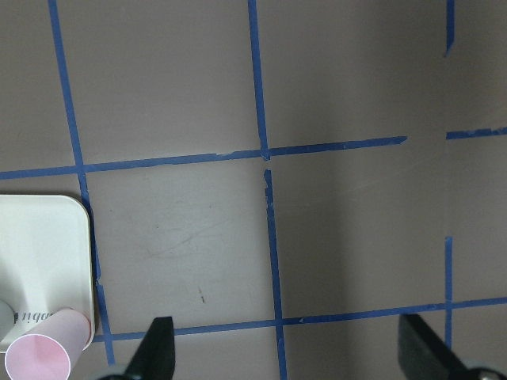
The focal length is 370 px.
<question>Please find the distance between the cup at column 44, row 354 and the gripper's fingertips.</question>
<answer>about 42.0 centimetres</answer>
